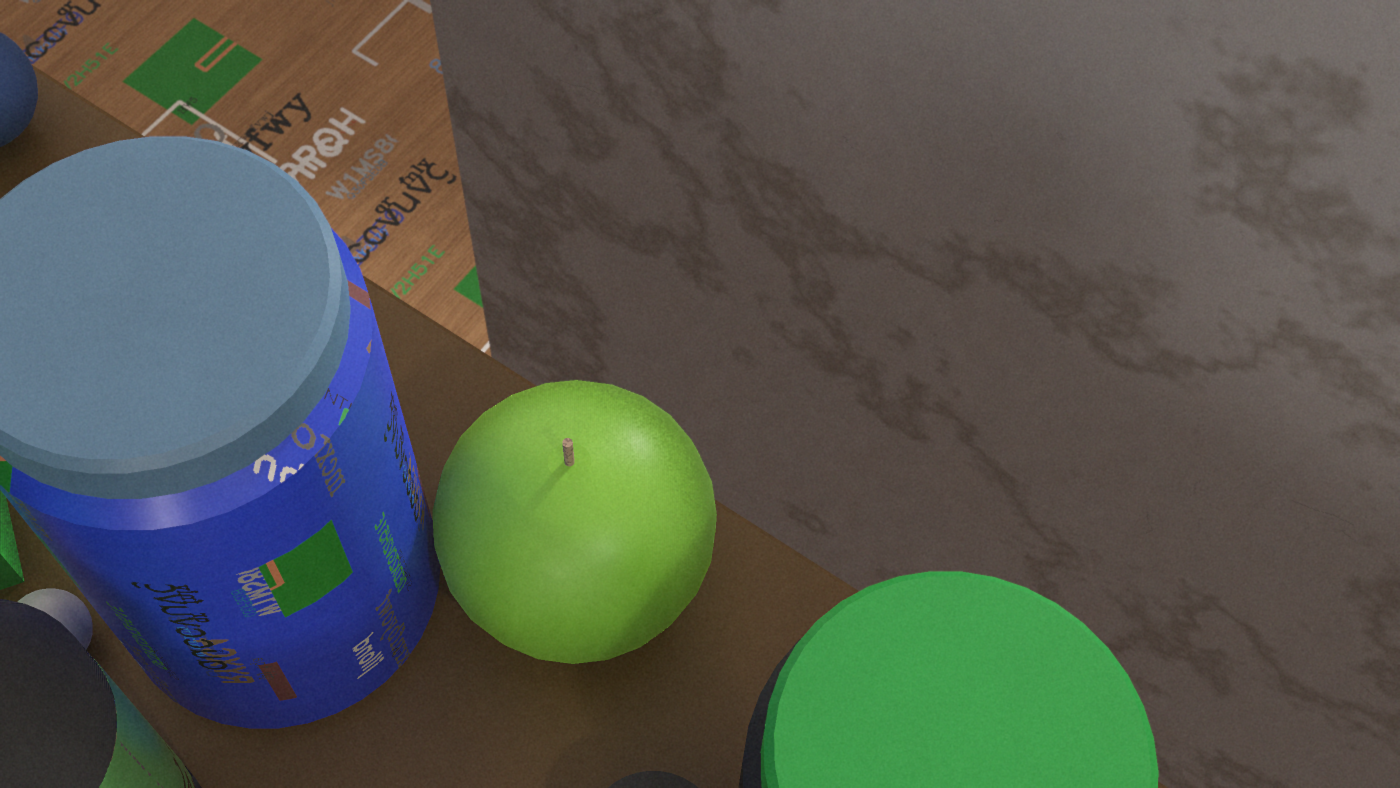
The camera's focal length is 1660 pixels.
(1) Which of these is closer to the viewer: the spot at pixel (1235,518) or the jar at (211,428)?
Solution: The jar at (211,428).
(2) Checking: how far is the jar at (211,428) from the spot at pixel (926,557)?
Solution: About 70.8 cm.
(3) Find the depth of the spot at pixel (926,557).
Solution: About 97.8 cm.
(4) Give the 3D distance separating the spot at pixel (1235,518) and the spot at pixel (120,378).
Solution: About 56.7 cm.
